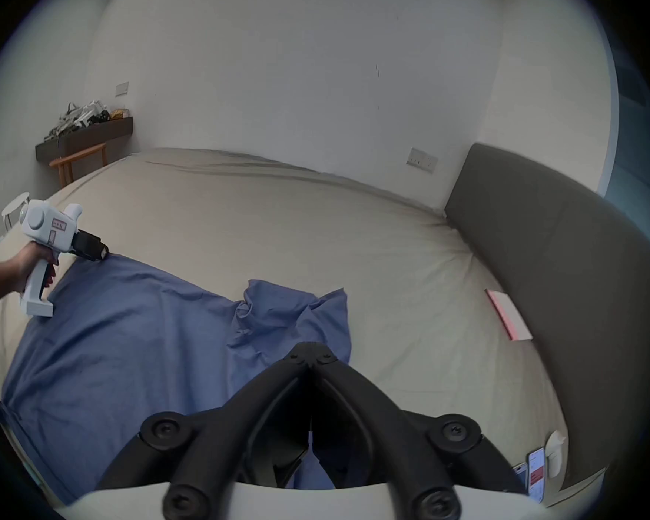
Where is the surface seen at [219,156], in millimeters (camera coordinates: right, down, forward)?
(-571, -567, 961)

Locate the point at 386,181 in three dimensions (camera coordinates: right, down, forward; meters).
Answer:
(0.359, -0.453, 1.131)

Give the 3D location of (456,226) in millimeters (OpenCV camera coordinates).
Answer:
(718, -178, 994)

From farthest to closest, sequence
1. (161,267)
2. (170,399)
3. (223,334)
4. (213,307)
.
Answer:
(161,267), (213,307), (223,334), (170,399)

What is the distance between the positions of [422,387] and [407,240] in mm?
516

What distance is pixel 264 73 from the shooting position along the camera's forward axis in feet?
2.595

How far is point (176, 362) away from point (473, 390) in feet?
1.663

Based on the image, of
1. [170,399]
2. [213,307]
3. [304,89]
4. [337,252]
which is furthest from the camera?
[304,89]

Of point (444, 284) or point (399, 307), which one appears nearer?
point (399, 307)

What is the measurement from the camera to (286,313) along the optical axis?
0.312m

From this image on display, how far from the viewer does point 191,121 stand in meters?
0.929

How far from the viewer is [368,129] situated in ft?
3.178

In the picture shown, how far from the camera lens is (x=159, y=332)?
238 mm

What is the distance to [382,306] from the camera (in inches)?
16.37

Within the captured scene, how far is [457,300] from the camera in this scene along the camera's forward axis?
19.58 inches

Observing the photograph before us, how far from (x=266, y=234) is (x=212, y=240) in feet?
0.445

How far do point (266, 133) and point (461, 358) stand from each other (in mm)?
1275

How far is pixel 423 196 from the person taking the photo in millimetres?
1160

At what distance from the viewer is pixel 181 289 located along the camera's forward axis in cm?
30.6

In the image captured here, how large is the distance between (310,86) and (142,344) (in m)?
1.219

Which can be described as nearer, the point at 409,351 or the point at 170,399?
the point at 170,399

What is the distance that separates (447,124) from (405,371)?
1.239 m

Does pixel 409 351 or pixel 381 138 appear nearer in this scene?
pixel 409 351
